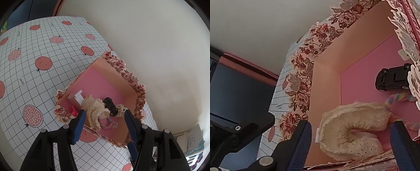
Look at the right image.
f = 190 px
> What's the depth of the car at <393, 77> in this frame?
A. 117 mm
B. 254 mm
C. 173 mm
B. 254 mm
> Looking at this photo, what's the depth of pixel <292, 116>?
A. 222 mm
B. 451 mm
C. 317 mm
C. 317 mm
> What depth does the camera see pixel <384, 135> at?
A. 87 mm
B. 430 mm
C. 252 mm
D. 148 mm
C. 252 mm
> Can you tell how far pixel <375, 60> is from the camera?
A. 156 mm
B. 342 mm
B. 342 mm
